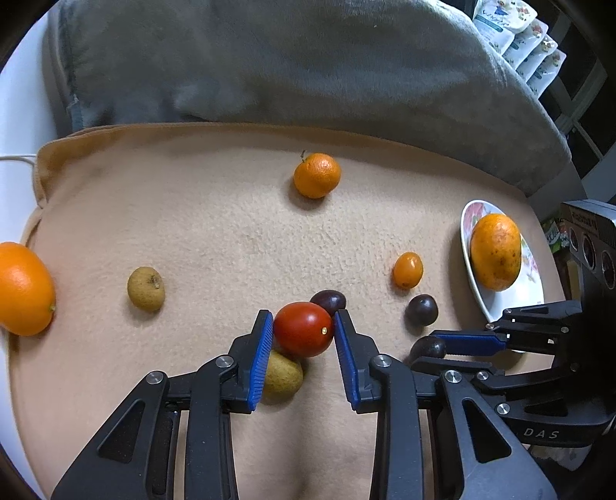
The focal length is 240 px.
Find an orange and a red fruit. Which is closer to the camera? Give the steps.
Orange: at (317, 174), depth ≈ 16.7 cm
Red fruit: at (302, 325), depth ≈ 10.8 cm
Compare the depths: 10.8 < 16.7
Answer: red fruit
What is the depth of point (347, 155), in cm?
22.3
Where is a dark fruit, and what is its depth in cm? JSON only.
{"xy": [422, 309], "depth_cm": 15.3}
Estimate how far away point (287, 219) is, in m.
0.175
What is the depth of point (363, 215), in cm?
19.5
